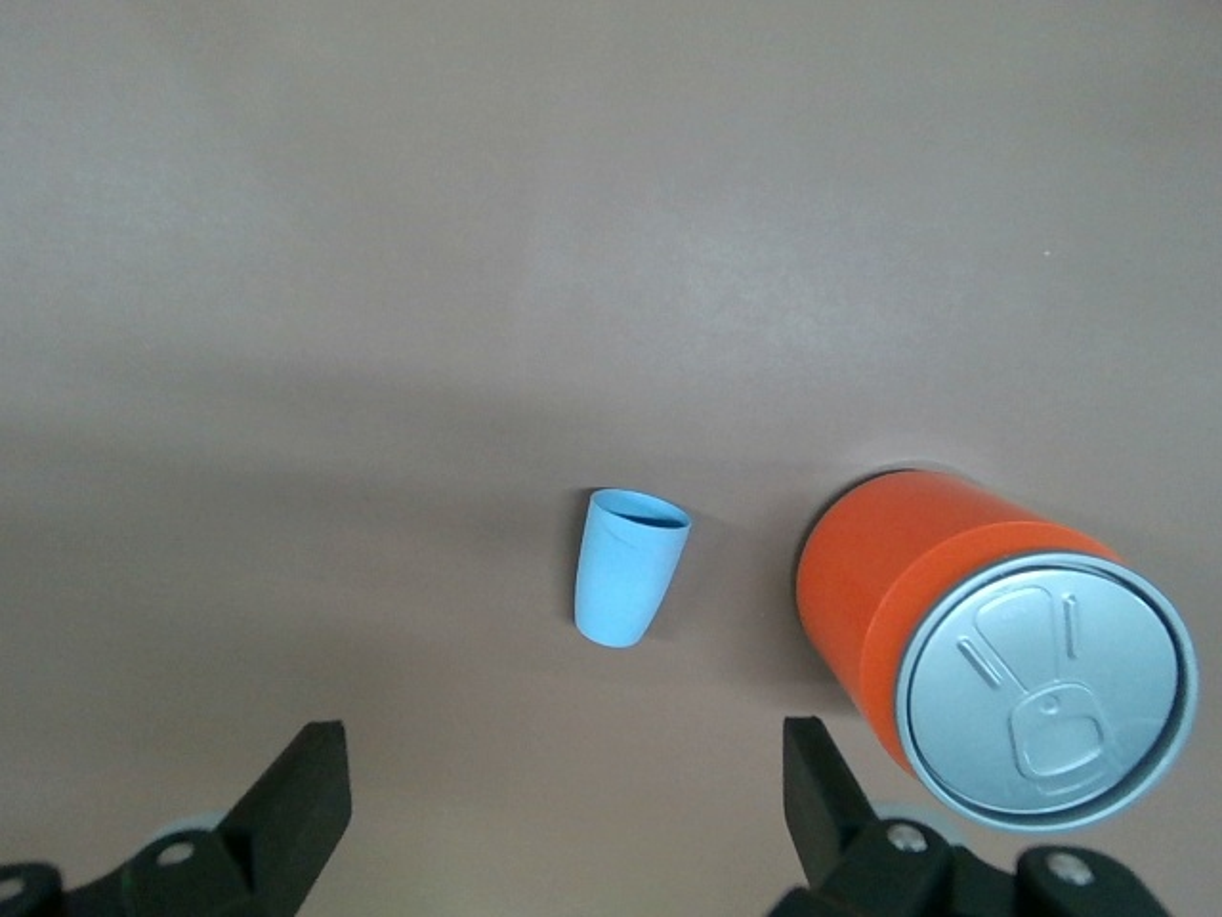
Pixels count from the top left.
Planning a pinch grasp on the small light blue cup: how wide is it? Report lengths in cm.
6.9 cm
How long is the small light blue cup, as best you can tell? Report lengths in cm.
12.1 cm
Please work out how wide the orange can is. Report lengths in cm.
16.4 cm
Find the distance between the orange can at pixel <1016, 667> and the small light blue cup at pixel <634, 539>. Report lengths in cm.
25.0 cm
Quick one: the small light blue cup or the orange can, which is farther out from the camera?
the small light blue cup
